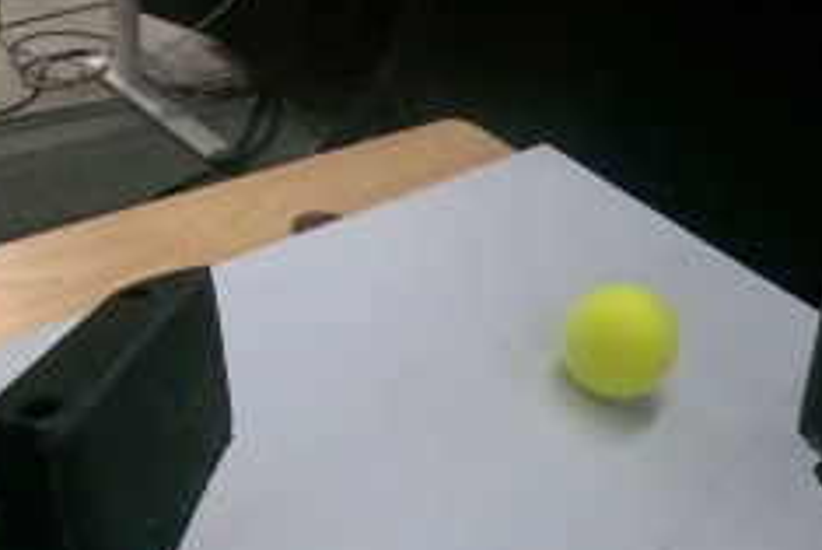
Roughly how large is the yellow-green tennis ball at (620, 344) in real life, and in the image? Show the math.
Real span: about 6.3 cm
Endpoints: (620, 285), (620, 397)
Span in pixels = 397 - 285 = 112 px
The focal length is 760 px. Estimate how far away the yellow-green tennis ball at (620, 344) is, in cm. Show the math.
Distance = focal length * real span / span in pixels = 760 * 6.3 / 112 = 42.8 cm
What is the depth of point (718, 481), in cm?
43.3
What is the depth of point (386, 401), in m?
0.413
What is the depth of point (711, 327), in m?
0.551
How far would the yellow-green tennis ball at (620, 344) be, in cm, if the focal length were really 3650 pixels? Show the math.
Distance = focal length * real span / span in pixels = 3650 * 6.3 / 112 = 205.3 cm
